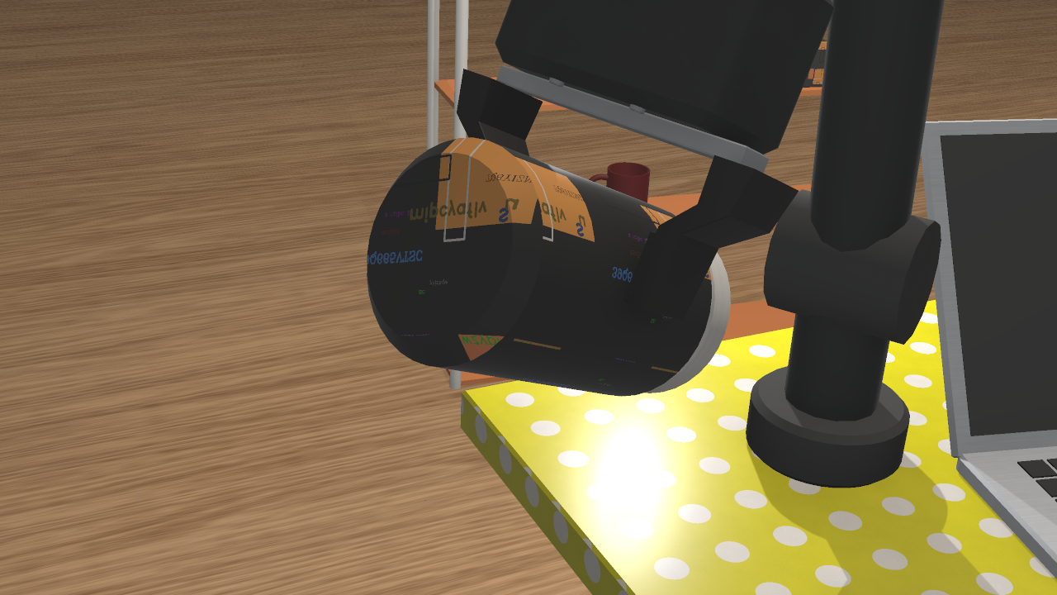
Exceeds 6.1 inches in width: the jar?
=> nope
